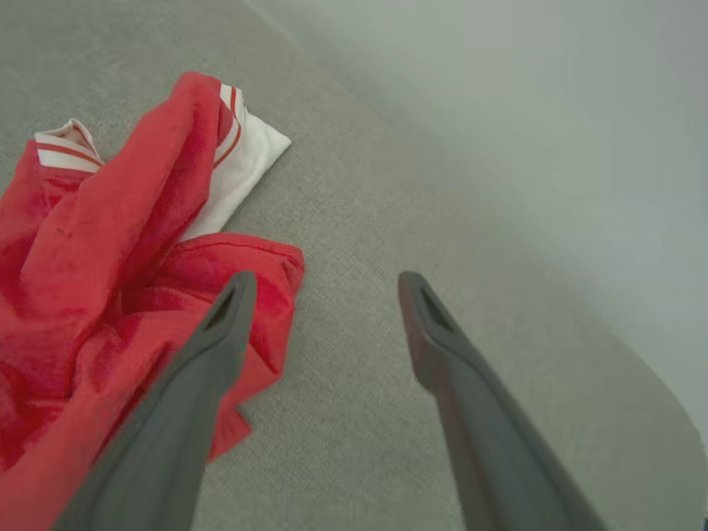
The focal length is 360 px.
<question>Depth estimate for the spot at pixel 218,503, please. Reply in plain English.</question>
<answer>In camera coordinates, the spot at pixel 218,503 has a depth of 204 millimetres.</answer>
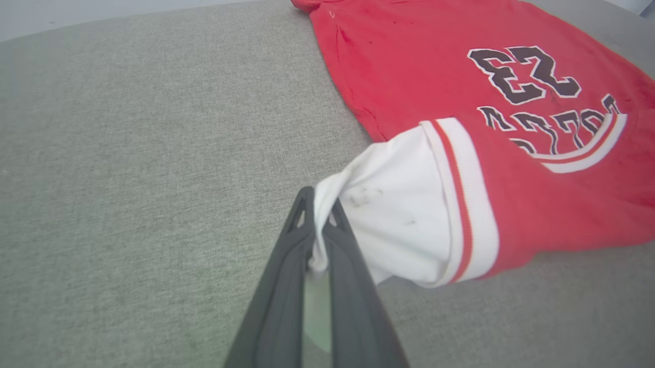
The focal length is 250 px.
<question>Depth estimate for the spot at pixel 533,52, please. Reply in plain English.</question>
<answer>In camera coordinates, the spot at pixel 533,52 has a depth of 247 millimetres.</answer>
